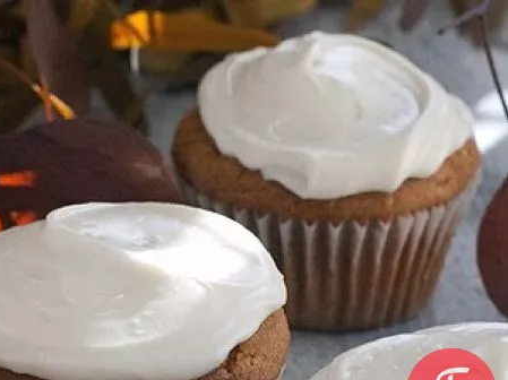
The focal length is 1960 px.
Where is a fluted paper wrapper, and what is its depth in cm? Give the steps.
Position in the image: (353, 262)
Edges: (186, 199), (441, 267)
Span in pixels = √((441 − 186)² + (267 − 199)²) = 264 px
True span ≈ 5.8 cm
Distance from the camera = focal length × true span / span in pixels = 1960 × 5.8 / 264 = 43.1 cm
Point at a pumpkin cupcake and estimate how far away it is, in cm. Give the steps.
Position in the image: (334, 173)
Edges: (227, 58), (436, 282)
Span in pixels = √((436 − 227)² + (282 − 58)²) = 306 px
True span ≈ 6.6 cm
Distance from the camera = focal length × true span / span in pixels = 1960 × 6.6 / 306 = 42.3 cm
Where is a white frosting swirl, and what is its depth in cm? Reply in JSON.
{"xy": [108, 294], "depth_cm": 35.9}
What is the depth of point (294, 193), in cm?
41.4
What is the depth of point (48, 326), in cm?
35.4
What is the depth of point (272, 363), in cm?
36.7
